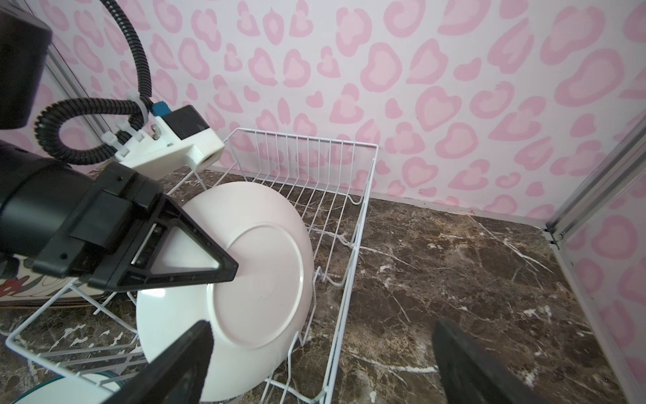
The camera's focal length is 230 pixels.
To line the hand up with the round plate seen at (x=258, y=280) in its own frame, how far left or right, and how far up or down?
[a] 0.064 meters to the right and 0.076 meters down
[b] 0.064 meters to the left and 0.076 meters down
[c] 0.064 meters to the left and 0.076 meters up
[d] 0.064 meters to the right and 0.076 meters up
b
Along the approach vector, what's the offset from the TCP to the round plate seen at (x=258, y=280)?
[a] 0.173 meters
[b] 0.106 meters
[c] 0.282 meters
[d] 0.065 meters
b
